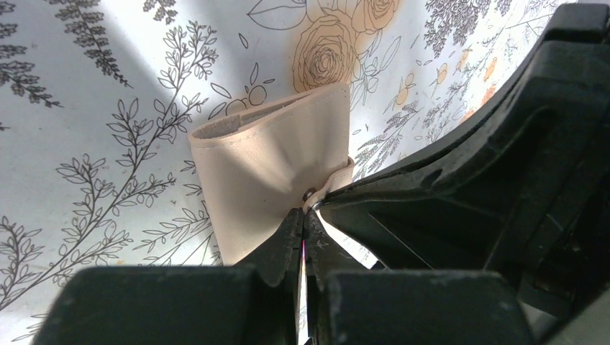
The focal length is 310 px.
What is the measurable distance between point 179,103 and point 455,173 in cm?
8.8

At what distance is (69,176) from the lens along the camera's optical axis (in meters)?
0.09

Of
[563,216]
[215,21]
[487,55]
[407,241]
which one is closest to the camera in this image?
[563,216]

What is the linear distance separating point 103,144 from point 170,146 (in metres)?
0.02

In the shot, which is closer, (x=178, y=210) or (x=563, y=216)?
(x=563, y=216)

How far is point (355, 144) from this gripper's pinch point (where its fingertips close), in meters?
0.06

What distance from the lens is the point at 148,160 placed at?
4.15 inches

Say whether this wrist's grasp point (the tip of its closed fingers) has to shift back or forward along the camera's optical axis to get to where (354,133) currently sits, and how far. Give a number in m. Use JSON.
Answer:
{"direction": "forward", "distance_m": 0.031}

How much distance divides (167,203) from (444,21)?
0.19 meters

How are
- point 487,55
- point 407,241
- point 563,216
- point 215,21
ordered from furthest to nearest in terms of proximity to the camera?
1. point 487,55
2. point 407,241
3. point 215,21
4. point 563,216

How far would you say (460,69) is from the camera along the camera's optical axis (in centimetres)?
23.4

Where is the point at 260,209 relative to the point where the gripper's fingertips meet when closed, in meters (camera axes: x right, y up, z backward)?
(-0.017, 0.005, 0.019)

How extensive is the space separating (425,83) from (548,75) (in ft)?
0.54

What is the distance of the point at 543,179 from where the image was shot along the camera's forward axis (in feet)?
0.20

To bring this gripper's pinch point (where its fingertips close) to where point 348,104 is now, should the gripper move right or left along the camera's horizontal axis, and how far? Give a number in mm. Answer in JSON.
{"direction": "right", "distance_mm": 21}

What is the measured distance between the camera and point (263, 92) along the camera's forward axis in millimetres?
124

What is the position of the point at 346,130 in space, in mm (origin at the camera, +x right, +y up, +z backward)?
(19, 22, -149)

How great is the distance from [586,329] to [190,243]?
13.2cm

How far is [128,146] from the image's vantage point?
0.10m

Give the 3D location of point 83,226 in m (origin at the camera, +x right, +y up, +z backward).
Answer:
(-0.073, -0.017, -0.101)

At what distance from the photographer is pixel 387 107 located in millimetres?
191

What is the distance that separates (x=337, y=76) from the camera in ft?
0.49

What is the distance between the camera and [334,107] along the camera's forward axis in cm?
13.6

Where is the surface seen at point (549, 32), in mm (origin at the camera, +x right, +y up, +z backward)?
(55, 32, -69)

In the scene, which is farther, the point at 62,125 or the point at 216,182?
the point at 216,182

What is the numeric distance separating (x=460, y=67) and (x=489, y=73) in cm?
7.1
